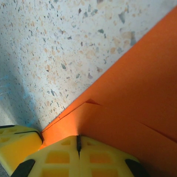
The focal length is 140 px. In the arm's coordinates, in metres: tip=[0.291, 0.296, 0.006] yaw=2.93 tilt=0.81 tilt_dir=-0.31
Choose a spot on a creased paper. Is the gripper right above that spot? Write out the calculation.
Creased paper: pixel (140, 96)
Where the gripper would land: (81, 142)
Error right in the image ~ 0.033 m
Error up in the image ~ 0.045 m
Image right, in the arm's axes = (cos(yaw), sin(yaw)) = (cos(2.93), sin(2.93)) = (-0.978, 0.210)
Image up, in the arm's axes = (-sin(yaw), cos(yaw)) = (-0.210, -0.978)
Move = error right * image right + error up * image up = 0.033 * (-0.978, 0.210) + 0.045 * (-0.210, -0.978) = (-0.042, -0.037) m
New position = tip + move = (0.291, 0.296) + (-0.042, -0.037) = (0.249, 0.259) m
Distance to move = sqrt((-0.042)**2 + (-0.037)**2) = 0.056 m
Lined up (within 0.02 m)? 0.056 >= 0.02, so no
